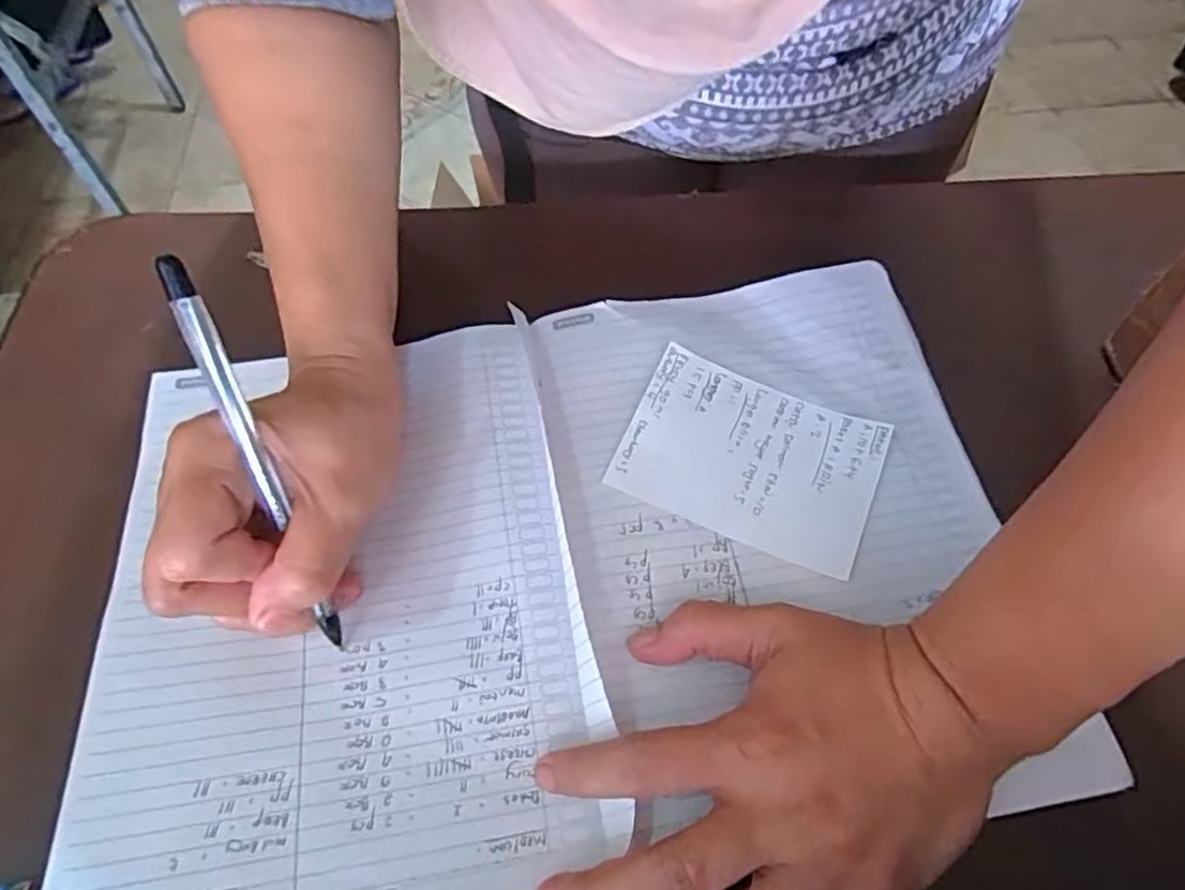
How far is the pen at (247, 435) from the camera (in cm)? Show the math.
Opposite edges: (162, 254), (343, 645)
Real size across the line of sight: about 14.2 cm
Size in the image = sqrt((343 - 162)^2 + (645 - 254)^2) = 431 px
Focal length: about 690 px
Distance = focal length * real size / size in the image = 690 * 14.2 / 431 = 22.7 cm
